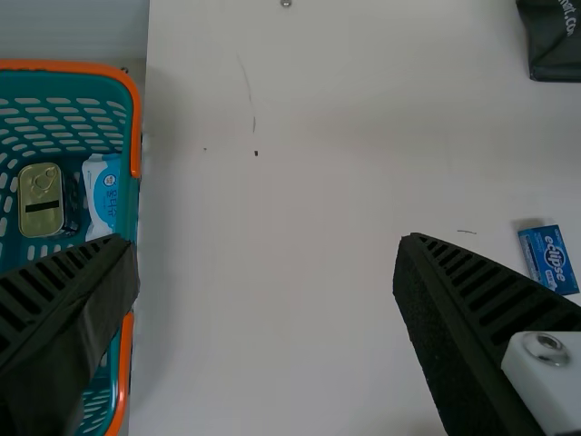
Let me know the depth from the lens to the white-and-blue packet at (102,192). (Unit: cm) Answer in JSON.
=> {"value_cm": 47.2}
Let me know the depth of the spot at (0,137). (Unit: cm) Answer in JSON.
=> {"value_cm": 45.7}
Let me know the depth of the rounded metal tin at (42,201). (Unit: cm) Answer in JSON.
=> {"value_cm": 46.7}
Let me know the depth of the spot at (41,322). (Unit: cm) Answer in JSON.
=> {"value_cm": 7.2}
